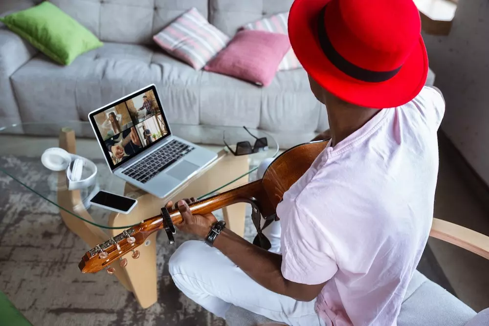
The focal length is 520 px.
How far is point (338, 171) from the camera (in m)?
1.094
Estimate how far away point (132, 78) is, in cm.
213.9
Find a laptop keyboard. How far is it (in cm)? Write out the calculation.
Position in the image: (158, 161)
Opposite edges: (129, 176), (187, 144)
Span in pixels = sqrt((187 - 129)^2 + (176 - 144)^2) = 66 px
Real span: about 20.3 cm
Depth = focal length * real span / span in pixels = 520 * 20.3 / 66 = 159.9 cm
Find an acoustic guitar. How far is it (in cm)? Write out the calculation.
Position in the image: (244, 193)
Opposite edges: (78, 266), (326, 142)
Span in pixels = sqrt((326 - 78)^2 + (266 - 142)^2) = 277 px
Real span: about 75.4 cm
Depth = focal length * real span / span in pixels = 520 * 75.4 / 277 = 141.5 cm
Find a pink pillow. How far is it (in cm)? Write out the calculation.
Position in the image: (252, 56)
Opposite edges: (205, 69), (290, 46)
Span in pixels = sqrt((290 - 205)^2 + (69 - 46)^2) = 88 px
Real span: about 37.7 cm
Depth = focal length * real span / span in pixels = 520 * 37.7 / 88 = 222.8 cm
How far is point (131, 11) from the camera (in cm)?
241.2
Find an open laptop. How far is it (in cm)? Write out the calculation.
Position in the image: (146, 143)
Opposite edges: (103, 106), (187, 179)
Span in pixels = sqrt((187 - 103)^2 + (179 - 106)^2) = 111 px
Real span: about 33.6 cm
Depth = focal length * real span / span in pixels = 520 * 33.6 / 111 = 157.4 cm
